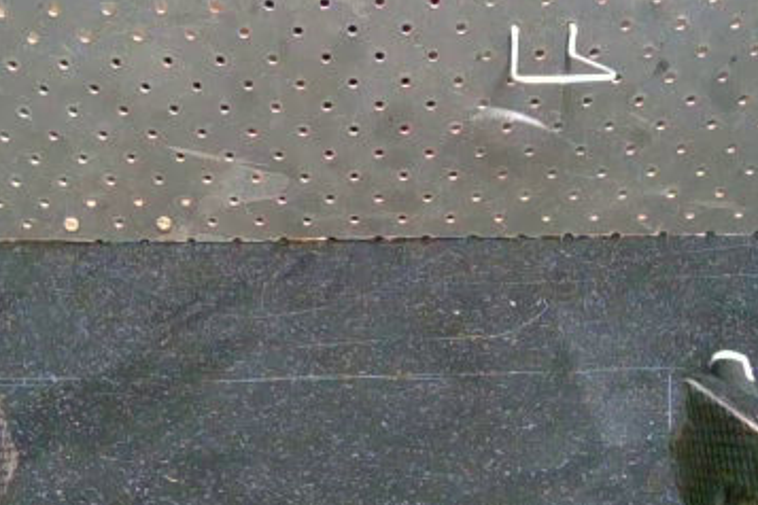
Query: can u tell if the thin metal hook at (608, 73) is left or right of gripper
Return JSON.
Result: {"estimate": "right"}
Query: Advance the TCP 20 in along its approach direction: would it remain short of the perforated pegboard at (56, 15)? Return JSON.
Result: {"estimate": false}
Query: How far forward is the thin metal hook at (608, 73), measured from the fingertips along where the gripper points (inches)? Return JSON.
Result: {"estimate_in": 9.5}
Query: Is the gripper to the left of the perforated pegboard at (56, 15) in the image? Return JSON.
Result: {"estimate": false}
